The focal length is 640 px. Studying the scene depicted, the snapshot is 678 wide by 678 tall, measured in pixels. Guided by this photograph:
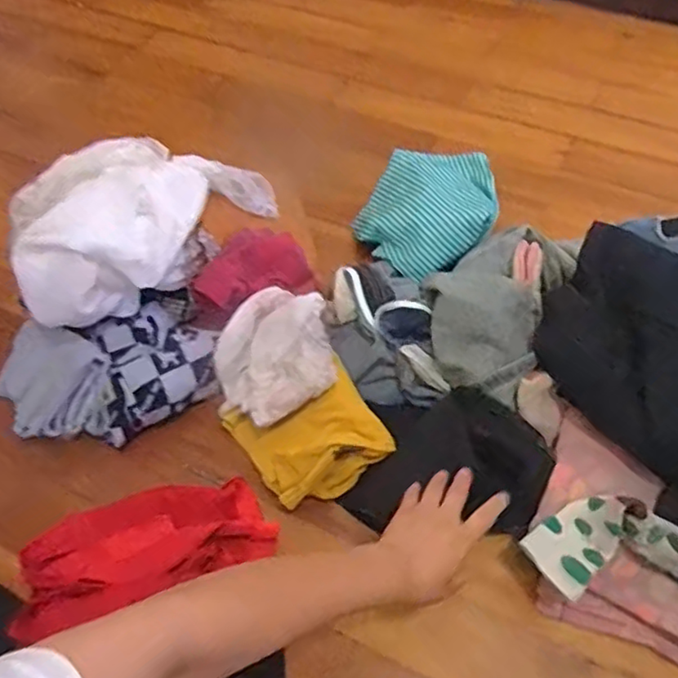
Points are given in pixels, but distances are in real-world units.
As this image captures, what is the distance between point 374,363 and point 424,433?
10.8cm

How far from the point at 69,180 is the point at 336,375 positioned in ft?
1.300

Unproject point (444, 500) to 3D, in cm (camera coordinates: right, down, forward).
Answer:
(10.1, 15.3, 60.6)

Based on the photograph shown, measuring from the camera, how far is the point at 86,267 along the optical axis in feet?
2.437

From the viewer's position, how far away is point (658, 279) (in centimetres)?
70.2

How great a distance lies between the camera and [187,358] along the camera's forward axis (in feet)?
2.614

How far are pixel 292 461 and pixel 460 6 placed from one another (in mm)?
1145

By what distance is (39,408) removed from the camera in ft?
2.644

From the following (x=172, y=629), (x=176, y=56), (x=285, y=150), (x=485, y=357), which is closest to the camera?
(x=172, y=629)

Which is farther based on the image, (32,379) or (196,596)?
(32,379)

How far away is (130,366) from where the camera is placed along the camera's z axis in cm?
83.2

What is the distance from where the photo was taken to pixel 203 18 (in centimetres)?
144.9

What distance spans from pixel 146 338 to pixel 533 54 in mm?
1001

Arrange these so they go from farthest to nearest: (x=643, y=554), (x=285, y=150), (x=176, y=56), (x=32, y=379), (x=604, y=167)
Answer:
(x=176, y=56), (x=285, y=150), (x=604, y=167), (x=32, y=379), (x=643, y=554)

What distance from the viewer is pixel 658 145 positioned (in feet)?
3.643

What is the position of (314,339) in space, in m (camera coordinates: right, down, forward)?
(-0.028, 0.001, 0.751)

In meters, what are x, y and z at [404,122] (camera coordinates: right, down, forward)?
(0.121, -0.395, 1.181)

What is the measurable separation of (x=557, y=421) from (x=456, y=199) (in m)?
0.339

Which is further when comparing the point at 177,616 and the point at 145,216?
the point at 145,216

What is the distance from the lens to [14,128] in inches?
53.75

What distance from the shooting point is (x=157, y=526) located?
74.2 centimetres

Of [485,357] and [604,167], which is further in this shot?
[604,167]

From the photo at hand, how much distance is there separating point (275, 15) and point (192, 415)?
1.023 metres
